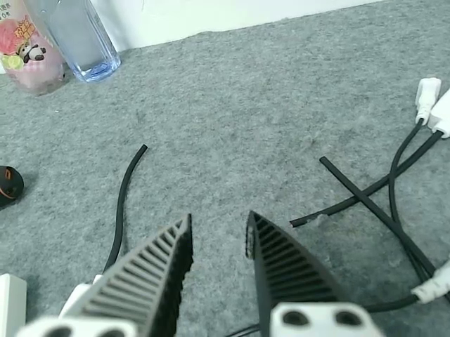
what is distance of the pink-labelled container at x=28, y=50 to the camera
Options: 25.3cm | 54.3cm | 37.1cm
37.1cm
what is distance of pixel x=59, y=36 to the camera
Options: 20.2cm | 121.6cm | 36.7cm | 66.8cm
36.7cm
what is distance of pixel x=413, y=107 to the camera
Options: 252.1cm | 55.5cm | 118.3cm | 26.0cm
26.0cm
